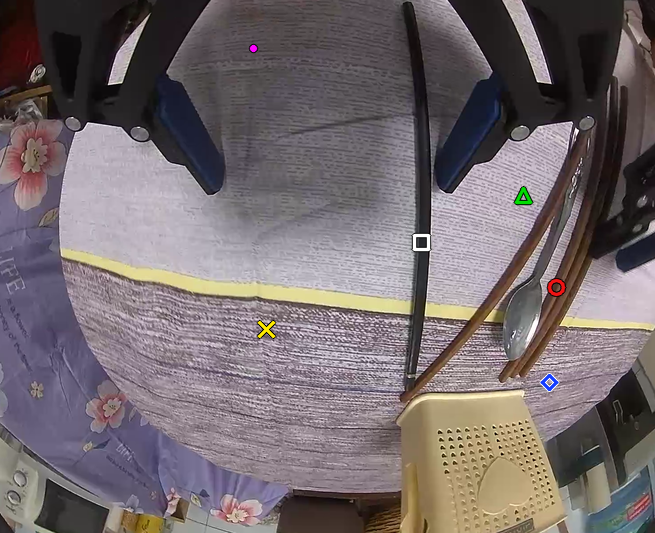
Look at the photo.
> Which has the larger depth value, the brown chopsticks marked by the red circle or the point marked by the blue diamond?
point marked by the blue diamond
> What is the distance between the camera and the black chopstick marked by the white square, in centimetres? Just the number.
13.0
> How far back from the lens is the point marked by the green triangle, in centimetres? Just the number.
11.2
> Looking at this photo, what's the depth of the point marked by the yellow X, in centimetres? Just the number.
17.0
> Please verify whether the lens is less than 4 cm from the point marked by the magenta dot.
nope
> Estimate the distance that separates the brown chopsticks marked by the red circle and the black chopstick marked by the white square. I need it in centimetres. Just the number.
11.1
